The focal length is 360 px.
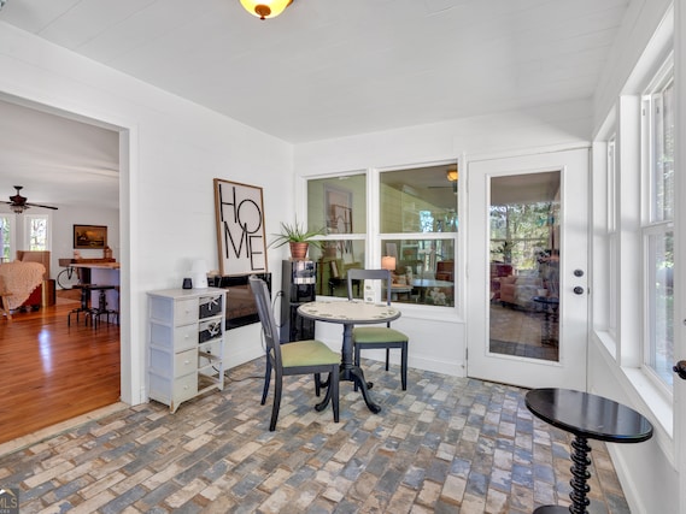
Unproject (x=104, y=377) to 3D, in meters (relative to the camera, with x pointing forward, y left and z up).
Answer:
(3.19, 2.19, -1.10)

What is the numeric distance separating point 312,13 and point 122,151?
5.92ft

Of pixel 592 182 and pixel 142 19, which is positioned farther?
pixel 592 182

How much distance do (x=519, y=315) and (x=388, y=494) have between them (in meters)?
2.15

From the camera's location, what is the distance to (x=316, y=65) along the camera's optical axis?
248cm

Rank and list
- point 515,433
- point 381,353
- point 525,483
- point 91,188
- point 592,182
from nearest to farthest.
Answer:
point 525,483, point 515,433, point 592,182, point 381,353, point 91,188

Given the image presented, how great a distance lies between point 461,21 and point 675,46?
1075 mm

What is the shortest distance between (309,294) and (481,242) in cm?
185

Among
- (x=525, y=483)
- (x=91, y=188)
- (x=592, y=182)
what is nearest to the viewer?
(x=525, y=483)

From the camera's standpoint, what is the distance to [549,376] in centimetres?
317

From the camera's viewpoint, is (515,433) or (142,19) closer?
(142,19)

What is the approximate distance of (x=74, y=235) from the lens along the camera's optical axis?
9.36m

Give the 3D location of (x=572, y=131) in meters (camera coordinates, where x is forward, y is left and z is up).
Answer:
(3.08, -1.90, 1.04)

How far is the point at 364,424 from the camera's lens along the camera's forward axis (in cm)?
250

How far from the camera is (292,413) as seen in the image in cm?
263

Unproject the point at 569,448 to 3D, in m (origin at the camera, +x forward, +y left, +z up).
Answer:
(2.27, -1.39, -1.18)

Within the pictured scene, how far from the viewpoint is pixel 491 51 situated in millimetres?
2327

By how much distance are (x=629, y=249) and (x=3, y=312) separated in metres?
8.14

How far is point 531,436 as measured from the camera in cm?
242

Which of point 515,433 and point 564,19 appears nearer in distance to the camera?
point 564,19

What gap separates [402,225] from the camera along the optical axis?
3914 millimetres

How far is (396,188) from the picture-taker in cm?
396

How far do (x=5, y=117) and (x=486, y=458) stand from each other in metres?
5.07
